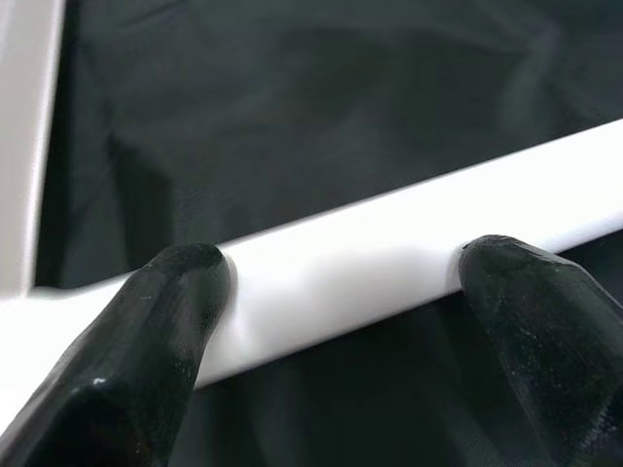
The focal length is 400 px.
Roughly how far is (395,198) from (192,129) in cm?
11.1

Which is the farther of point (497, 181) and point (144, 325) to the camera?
point (497, 181)

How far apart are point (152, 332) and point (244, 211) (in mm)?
91

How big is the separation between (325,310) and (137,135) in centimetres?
12.9

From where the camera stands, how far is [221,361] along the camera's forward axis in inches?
4.05

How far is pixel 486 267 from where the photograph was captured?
3.43 inches

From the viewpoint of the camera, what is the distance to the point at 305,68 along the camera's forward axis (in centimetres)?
18.8

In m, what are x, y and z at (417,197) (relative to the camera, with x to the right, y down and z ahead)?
(0.028, -0.010, 0.107)

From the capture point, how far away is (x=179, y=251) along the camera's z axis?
0.084 metres

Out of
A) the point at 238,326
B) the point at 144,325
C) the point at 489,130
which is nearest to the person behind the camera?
the point at 144,325

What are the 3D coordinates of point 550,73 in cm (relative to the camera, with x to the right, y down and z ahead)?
(9.9, -6.7, 16.5)

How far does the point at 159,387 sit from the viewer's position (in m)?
0.062

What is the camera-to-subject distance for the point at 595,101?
15.5 cm

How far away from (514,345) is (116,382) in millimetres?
71

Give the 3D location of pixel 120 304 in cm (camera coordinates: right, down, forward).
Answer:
(-3.2, 1.2, 6.5)

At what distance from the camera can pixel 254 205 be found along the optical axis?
0.498ft

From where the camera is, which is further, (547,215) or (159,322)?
(547,215)

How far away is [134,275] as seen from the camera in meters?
0.074

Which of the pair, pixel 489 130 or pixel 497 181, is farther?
pixel 489 130

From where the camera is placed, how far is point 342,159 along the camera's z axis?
15.7cm

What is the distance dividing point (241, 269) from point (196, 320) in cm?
2.7

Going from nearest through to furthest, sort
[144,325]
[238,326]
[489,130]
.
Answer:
[144,325], [238,326], [489,130]

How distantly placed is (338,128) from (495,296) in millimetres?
102
